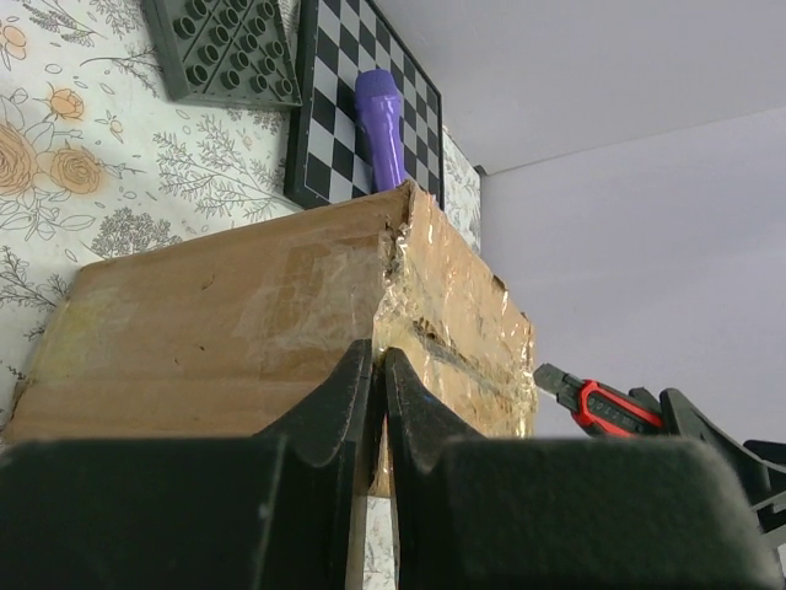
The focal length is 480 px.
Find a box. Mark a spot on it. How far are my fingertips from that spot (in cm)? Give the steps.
Where the fingertips would meet: at (379, 357), depth ≈ 14.9 cm
Box: at (200, 337), depth ≈ 18.9 cm
Ahead = object depth - fingertip depth = 18.9 - 14.9 = 4.0 cm
Right of the fingertips ≈ -7.0 cm
Down from the fingertips ≈ -0.3 cm
Distance = sqrt(ahead^2 + right^2 + down^2) = sqrt(4.0^2 + (-7.0)^2 + (-0.3)^2) = 8.1 cm
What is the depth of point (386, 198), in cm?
18.0
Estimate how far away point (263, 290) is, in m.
0.184
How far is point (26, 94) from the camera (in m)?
0.261
